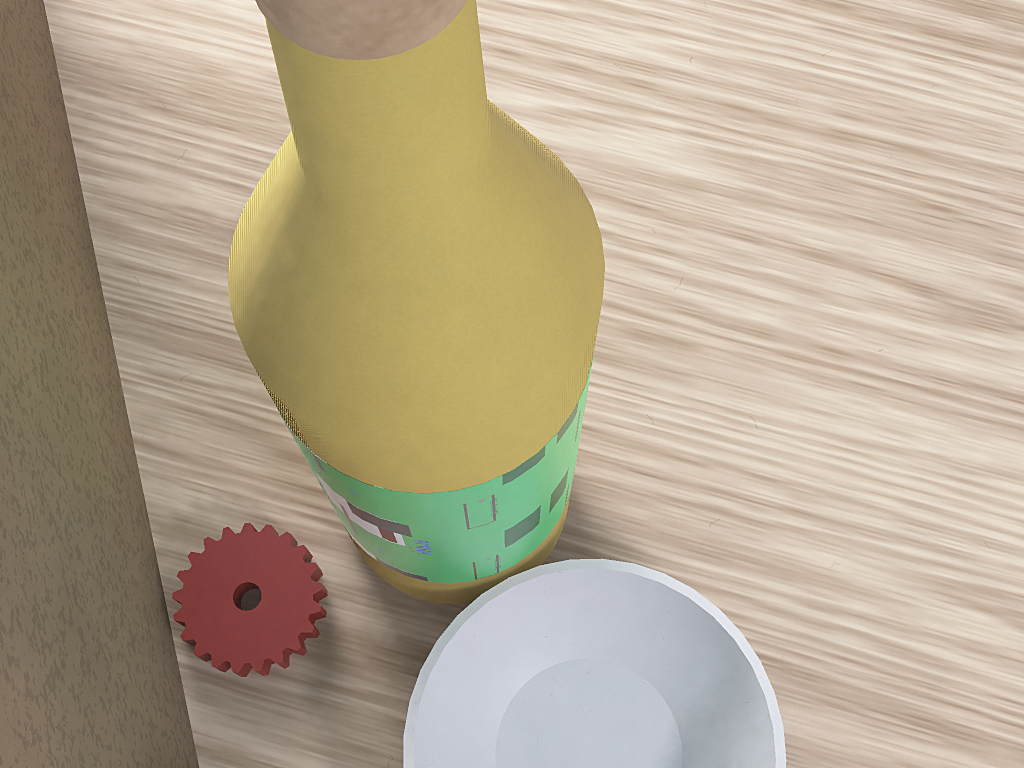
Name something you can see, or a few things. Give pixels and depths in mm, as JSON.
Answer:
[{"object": "gear", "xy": [226, 589], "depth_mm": 416}]

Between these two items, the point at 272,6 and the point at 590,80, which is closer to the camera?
the point at 272,6

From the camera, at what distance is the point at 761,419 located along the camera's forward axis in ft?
1.467

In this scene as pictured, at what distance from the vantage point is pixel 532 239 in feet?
0.757

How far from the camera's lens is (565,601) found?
1.340ft

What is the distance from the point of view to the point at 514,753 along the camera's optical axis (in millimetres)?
408

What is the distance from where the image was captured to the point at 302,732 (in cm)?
41.4

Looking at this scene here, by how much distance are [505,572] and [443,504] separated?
10.5 centimetres

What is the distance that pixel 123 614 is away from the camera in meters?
0.369

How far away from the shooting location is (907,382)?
0.451m

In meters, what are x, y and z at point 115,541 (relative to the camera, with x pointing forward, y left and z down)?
(0.383, 0.116, 0.046)

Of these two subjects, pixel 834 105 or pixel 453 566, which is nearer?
pixel 453 566

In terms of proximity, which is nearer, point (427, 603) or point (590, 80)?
point (427, 603)

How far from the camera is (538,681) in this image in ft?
1.362

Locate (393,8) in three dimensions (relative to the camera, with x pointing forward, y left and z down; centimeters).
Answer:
(15.7, 1.4, -4.5)

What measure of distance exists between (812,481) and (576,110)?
0.162 meters

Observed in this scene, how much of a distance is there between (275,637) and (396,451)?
0.178 m

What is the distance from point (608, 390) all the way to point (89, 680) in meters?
0.202
